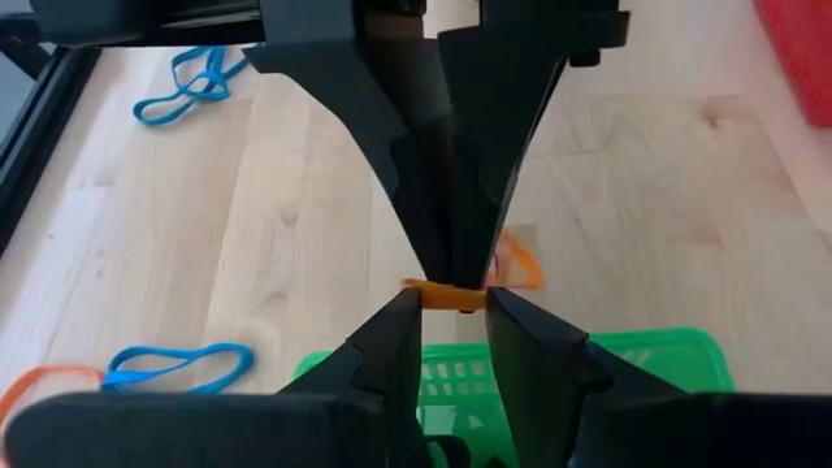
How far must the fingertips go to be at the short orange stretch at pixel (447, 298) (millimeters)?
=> 4 millimeters away.
